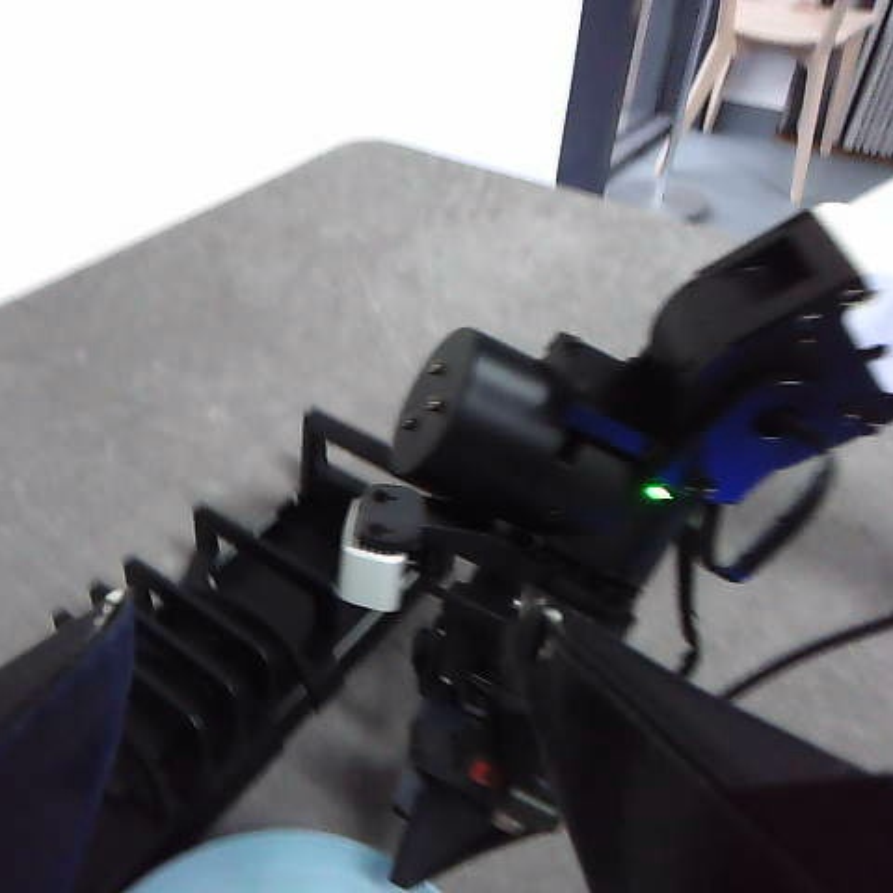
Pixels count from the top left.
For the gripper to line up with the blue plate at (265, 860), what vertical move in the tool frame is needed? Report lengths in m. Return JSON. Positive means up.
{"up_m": -0.251}
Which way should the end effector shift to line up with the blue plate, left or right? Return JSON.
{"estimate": "left"}
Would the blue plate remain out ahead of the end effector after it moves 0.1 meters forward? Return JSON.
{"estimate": true}
